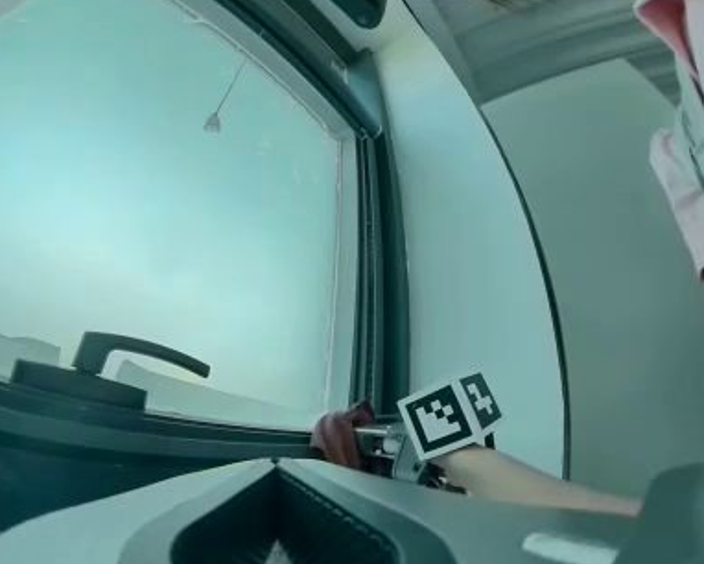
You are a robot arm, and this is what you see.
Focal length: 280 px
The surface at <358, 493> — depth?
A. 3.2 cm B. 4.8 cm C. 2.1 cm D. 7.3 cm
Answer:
D
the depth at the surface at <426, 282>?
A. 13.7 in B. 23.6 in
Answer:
B
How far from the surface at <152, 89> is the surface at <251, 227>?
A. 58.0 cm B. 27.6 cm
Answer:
B
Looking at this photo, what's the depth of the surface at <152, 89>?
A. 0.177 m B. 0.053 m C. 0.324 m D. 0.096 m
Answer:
C
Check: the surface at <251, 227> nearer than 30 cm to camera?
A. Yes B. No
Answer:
B
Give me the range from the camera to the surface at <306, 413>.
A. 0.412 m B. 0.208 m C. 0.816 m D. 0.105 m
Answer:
A
